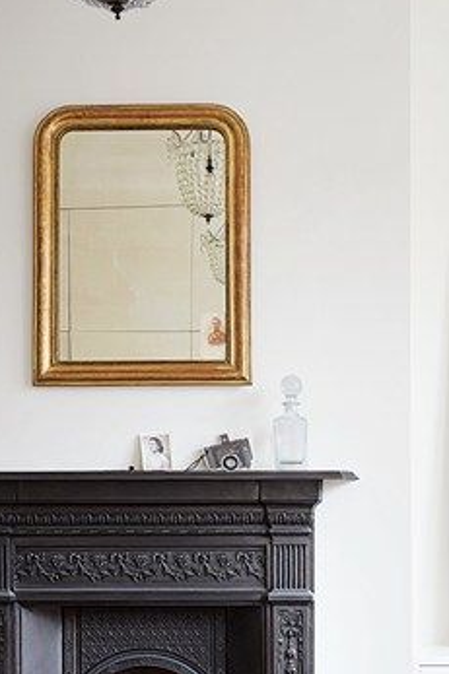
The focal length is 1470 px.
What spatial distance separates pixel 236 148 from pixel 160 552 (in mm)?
1222

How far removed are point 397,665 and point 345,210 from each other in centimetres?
137

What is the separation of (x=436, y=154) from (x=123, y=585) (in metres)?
1.72

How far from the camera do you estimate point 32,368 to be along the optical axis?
174 inches

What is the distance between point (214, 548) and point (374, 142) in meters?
1.30

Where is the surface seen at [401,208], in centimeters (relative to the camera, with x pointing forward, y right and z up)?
(442, 53, 38)

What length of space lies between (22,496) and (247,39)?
1.52 metres

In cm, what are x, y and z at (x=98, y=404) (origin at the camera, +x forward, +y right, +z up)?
(441, -38, -20)

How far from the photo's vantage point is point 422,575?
4.63 metres

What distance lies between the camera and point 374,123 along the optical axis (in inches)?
175

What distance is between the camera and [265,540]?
4.29m

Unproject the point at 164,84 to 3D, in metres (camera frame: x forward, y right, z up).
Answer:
(4.50, -0.18, 0.75)

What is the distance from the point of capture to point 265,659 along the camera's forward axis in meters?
4.26

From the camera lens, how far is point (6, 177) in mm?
4496

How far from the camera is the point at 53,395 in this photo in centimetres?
442

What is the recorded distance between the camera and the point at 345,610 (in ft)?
14.2

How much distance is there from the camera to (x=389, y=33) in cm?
446

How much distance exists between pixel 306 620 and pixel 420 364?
95 cm
